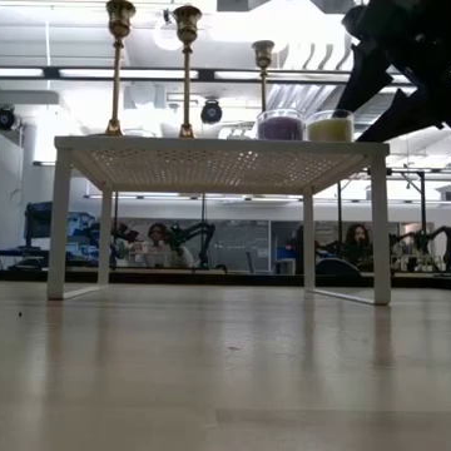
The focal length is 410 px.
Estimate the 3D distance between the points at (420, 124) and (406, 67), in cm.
5.7
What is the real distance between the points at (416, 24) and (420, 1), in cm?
5.3
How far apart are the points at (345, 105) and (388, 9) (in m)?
0.121
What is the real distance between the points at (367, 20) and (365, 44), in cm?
7.2
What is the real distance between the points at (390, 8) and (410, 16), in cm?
2.0
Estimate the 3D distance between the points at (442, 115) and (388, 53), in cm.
11.8
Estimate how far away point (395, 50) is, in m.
0.402
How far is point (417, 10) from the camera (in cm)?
31.6
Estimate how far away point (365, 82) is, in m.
0.426
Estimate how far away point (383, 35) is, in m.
0.334
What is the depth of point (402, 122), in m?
0.393
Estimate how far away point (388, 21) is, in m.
0.328
